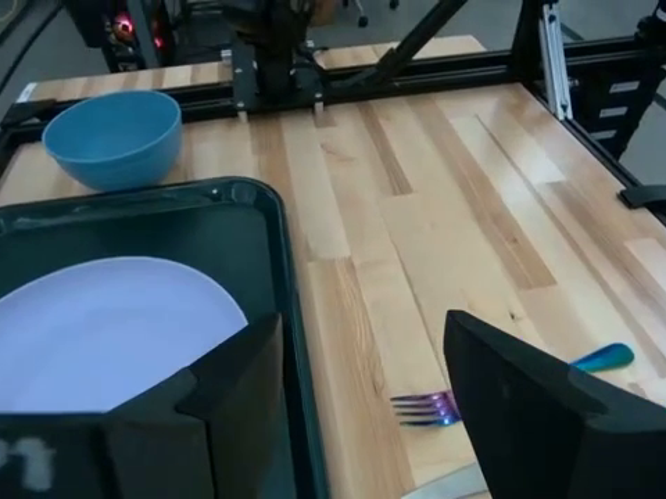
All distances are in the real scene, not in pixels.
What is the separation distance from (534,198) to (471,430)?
0.45m

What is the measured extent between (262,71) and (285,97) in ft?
0.15

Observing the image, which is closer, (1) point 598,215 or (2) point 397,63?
(1) point 598,215

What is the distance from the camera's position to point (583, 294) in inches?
15.66

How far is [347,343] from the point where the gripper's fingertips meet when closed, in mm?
267

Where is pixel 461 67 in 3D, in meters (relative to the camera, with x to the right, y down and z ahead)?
(0.195, -0.277, 0.686)

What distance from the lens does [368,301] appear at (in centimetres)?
40.0

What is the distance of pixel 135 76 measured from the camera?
729 millimetres

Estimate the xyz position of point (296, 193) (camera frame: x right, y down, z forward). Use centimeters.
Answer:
(-4.2, -6.3, 50.9)

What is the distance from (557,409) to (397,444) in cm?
27.4

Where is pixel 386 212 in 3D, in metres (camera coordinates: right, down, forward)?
(0.056, -0.039, 0.481)

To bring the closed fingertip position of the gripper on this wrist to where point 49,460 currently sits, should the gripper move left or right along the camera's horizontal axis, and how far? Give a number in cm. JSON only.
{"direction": "left", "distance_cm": 3.1}

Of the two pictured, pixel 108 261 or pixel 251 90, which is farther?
pixel 251 90

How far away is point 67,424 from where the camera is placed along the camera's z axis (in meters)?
0.04

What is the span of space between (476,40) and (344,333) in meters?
0.62

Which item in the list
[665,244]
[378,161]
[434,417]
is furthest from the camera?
[378,161]

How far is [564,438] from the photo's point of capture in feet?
0.20

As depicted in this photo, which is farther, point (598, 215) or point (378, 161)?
point (378, 161)

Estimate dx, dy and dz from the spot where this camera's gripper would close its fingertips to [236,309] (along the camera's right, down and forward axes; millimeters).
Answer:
(-84, 27, 242)

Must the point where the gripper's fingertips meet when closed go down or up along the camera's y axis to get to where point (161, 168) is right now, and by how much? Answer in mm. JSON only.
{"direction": "up", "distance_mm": 110}

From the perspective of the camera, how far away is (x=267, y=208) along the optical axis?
47.7cm

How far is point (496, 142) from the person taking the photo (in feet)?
1.86

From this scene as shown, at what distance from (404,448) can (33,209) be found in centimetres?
44.6

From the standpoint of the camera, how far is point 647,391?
1.094ft

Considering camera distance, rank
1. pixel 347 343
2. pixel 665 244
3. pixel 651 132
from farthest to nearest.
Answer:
1. pixel 651 132
2. pixel 665 244
3. pixel 347 343

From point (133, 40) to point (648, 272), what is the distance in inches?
91.36

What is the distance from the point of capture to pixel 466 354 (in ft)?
0.30
